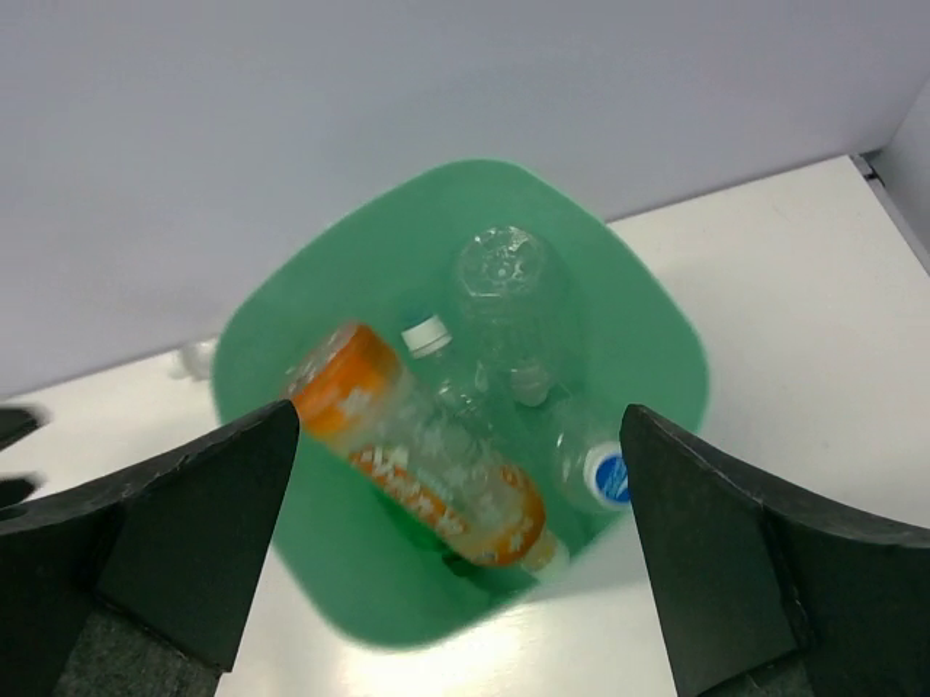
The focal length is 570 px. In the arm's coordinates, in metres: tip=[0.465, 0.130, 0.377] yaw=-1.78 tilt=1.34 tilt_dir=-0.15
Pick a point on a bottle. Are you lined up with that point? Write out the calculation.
Bottle: pixel (401, 449)
Going straight down, the gripper lands at: (560, 541)
Offset right in the picture ≈ -0.072 m
Offset up in the picture ≈ 0.037 m
Picture right, in the arm's axes = (cos(yaw), sin(yaw)) = (cos(-1.78), sin(-1.78)) = (-0.208, -0.978)
Picture up, in the arm's axes = (-sin(yaw), cos(yaw)) = (0.978, -0.208)
Move = offset right * picture right + offset up * picture up = -0.072 * (-0.208, -0.978) + 0.037 * (0.978, -0.208) = (0.051, 0.063) m
Target = tip + move = (0.465, 0.130) + (0.051, 0.063) = (0.516, 0.193) m
Distance to move = sqrt(0.051^2 + 0.063^2) = 0.081 m
Lined up (within 0.02 m)? 0.081 >= 0.02, so no
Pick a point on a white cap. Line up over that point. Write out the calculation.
White cap: pixel (427, 337)
Going straight down, the gripper lands at: (560, 541)
Offset right in the picture ≈ -0.076 m
Offset up in the picture ≈ 0.126 m
Picture right, in the arm's axes = (cos(yaw), sin(yaw)) = (cos(-1.78), sin(-1.78)) = (-0.208, -0.978)
Picture up, in the arm's axes = (-sin(yaw), cos(yaw)) = (0.978, -0.208)
Move = offset right * picture right + offset up * picture up = -0.076 * (-0.208, -0.978) + 0.126 * (0.978, -0.208) = (0.139, 0.048) m
Target = tip + move = (0.465, 0.130) + (0.139, 0.048) = (0.604, 0.178) m
Distance to move = sqrt(0.139^2 + 0.048^2) = 0.147 m
Lined up before moving (within 0.02 m)? 0.147 >= 0.02, so no
